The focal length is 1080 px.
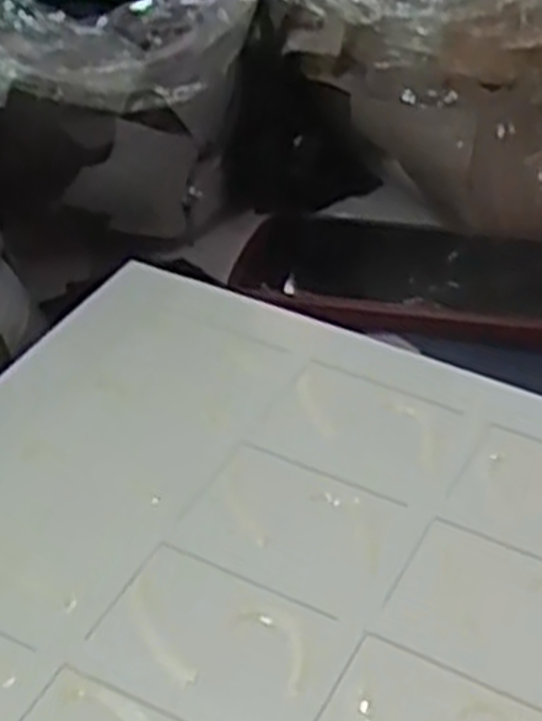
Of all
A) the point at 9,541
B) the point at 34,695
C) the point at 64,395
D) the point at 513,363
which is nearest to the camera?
the point at 34,695

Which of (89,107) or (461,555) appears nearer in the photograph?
(461,555)

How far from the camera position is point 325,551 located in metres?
0.377

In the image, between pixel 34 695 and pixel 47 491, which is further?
pixel 47 491

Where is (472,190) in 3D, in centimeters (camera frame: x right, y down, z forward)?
(10.6, -8.9, 56.3)

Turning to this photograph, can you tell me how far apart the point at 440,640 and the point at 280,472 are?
0.093 m

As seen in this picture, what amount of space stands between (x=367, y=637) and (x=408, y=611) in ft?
0.055

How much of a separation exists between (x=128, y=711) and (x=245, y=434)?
4.81 inches

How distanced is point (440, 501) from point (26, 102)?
0.263 metres

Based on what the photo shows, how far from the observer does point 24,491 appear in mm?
400

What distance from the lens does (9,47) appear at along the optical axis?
0.490 m

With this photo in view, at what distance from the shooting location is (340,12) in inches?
21.61

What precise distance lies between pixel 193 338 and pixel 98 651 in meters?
0.156

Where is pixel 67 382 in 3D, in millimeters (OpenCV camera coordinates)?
(-81, 9, 442)

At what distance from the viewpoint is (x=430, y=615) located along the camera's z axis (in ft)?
1.157

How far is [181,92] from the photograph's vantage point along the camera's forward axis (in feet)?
1.704

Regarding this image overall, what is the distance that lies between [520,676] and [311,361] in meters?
0.166

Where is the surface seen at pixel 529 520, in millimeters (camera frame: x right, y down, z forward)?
(93, 58, 382)

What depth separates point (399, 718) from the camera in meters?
0.327

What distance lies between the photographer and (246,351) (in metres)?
0.460

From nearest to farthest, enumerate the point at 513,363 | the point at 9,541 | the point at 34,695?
the point at 34,695 < the point at 9,541 < the point at 513,363

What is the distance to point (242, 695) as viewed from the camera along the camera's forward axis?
0.336 m

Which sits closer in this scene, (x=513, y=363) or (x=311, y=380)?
(x=311, y=380)
